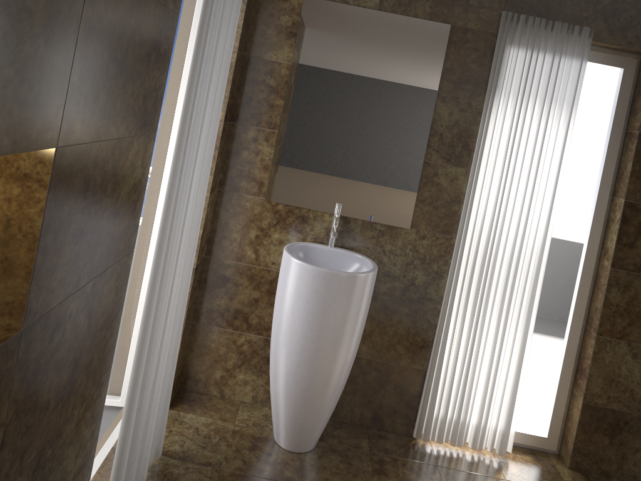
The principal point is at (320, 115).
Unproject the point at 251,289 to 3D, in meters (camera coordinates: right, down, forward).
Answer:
(-0.36, 0.90, 2.83)

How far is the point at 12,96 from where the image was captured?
2.80 feet

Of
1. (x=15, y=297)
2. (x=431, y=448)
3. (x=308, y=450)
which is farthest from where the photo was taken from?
(x=431, y=448)

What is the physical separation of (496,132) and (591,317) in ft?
3.69

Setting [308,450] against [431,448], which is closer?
[308,450]

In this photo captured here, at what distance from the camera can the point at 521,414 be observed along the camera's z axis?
3344 millimetres

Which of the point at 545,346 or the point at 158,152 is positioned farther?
the point at 545,346

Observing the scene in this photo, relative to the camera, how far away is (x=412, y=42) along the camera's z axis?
2785mm

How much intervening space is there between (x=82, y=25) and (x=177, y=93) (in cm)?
157

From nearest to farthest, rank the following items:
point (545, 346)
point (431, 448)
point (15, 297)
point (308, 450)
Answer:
1. point (15, 297)
2. point (308, 450)
3. point (431, 448)
4. point (545, 346)

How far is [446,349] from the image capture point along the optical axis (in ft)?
9.17

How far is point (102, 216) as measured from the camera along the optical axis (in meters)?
1.32

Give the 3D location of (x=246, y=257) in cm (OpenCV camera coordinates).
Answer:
(-39, 74, 283)

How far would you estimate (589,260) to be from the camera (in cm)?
289

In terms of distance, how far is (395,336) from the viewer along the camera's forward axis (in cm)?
282

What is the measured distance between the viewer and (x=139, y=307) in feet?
8.48

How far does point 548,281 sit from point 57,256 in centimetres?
526

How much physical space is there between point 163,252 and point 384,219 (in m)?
1.34

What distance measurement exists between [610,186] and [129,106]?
257cm

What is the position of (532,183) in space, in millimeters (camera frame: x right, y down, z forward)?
(1080, 342, 2756)

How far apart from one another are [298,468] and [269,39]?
2.01 metres

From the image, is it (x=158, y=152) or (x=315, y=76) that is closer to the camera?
(x=158, y=152)

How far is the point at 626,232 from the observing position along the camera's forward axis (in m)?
2.78
